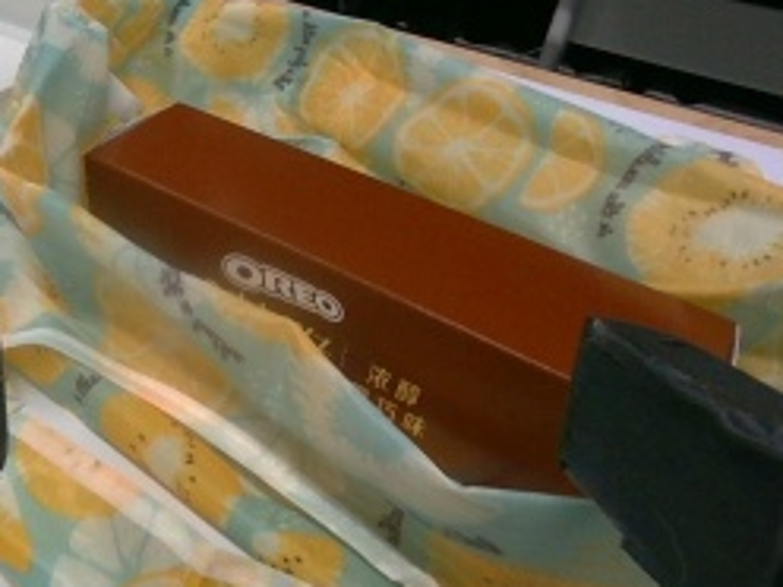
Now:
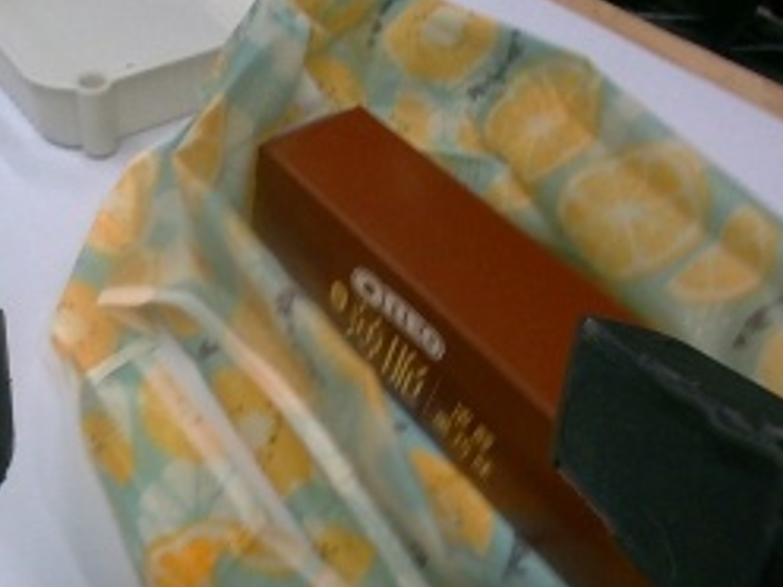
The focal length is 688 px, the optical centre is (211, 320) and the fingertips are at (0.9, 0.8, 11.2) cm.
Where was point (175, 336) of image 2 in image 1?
[39, 387]
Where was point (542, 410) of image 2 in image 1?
[478, 338]
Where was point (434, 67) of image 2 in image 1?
[236, 65]
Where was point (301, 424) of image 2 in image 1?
[216, 434]
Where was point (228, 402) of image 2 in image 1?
[125, 437]
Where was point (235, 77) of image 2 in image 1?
[42, 79]
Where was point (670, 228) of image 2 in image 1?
[504, 150]
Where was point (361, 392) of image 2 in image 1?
[289, 349]
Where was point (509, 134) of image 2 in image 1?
[326, 110]
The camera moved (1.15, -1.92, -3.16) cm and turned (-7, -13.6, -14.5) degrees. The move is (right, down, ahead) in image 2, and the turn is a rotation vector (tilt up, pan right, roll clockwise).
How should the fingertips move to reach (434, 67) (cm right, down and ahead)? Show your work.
In image 1: (236, 65)
Lens distortion: small
Corrected for the turn = (236, 65) rotated by (7, 13.6, 14.5) degrees = (492, -13)
Shift in y = -13 − 67 = -80 px
Pixels from centre = -13 − 320 = -333 px
Depth = (focal length × move down − pixels from centre × move ahead) ÷ shift = (688 × (-1.92) − (-333) × (-3.16)) ÷ (-80) = (-1320.96 − 1052.28) ÷ (-80) = -2373.24 ÷ (-80) = 29.7 cm
Right of the camera = (x − centre x) × depth ÷ focal length = (434 − 211) × 29.7 ÷ 688 = 9.6 cm
Down from the camera = (y − centre y) × depth ÷ focal length = (67 − 320) × 29.7 ÷ 688 = -10.9 cm
From the fingertips = (right, down, depth) − fingertips = (9.6, -10.9, 29.7) − (0.9, 0.8, 11.2) = (8.7, -11.7, 18.5) cm
Would the fingertips close on that exact spot? no
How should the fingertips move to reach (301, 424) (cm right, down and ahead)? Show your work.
In image 1: (216, 434)
Lens distortion: small
Corrected for the turn = (216, 434) rotated by (7, 13.6, 14.5) degrees = (361, 370)
Shift in x = 361 − 301 = 60 px
Pixels from centre = 361 − 211 = 150 px
Depth = (focal length × move right − pixels from centre × move ahead) ÷ shift = (688 × 1.15 − 150 × (-3.16)) ÷ 60 = (791.2 − (-474)) ÷ 60 = 1265.2 ÷ 60 = 21.1 cm
Right of the camera = (x − centre x) × depth ÷ focal length = (301 − 211) × 21.1 ÷ 688 = 2.8 cm
Down from the camera = (y − centre y) × depth ÷ focal length = (424 − 320) × 21.1 ÷ 688 = 3.2 cm
From the fingertips = (right, down, depth) − fingertips = (2.8, 3.2, 21.1) − (0.9, 0.8, 11.2) = (1.9, 2.4, 9.9) cm
Would the fingertips close on that exact spot? no
